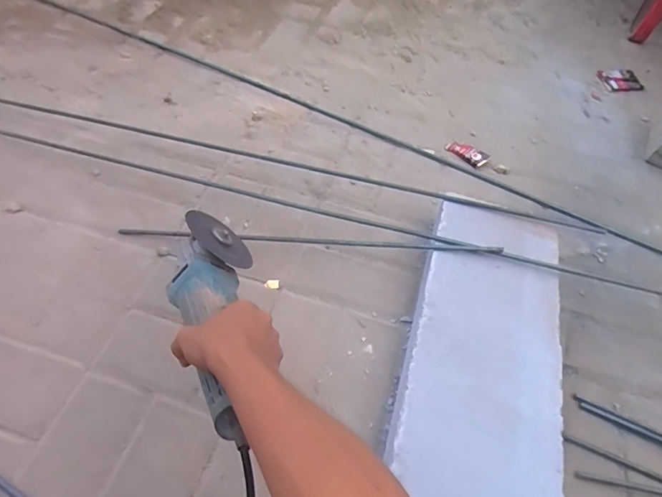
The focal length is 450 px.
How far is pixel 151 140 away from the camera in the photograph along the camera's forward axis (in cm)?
79.9

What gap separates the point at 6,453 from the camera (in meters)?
0.530

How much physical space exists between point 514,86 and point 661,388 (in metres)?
0.682

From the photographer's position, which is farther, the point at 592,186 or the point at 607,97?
the point at 607,97

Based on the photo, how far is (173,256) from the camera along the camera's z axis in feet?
2.358

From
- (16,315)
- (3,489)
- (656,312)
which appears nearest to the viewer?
(3,489)

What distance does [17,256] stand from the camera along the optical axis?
69.9 centimetres

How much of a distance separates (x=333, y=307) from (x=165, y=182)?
376 millimetres

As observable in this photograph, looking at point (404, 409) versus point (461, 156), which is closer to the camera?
point (404, 409)

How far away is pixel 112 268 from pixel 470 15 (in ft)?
3.537

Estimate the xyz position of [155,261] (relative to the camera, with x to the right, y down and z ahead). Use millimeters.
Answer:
(-280, 20, 713)

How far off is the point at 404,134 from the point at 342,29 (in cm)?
34.6

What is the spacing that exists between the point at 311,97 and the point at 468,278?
524mm

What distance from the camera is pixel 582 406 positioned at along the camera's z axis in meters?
0.629

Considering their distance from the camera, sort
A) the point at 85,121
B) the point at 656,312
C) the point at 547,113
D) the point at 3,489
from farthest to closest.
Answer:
1. the point at 547,113
2. the point at 85,121
3. the point at 656,312
4. the point at 3,489

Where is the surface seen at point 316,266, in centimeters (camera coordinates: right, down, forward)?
(-2.3, 2.9, 73.0)

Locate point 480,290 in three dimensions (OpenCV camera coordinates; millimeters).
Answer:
(219, 61, 653)

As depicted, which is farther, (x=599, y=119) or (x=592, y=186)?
(x=599, y=119)

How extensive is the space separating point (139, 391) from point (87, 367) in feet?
0.258

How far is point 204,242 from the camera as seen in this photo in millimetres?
524

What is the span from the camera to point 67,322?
0.639m

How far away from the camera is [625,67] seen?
3.637 ft

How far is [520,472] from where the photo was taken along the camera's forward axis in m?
0.506
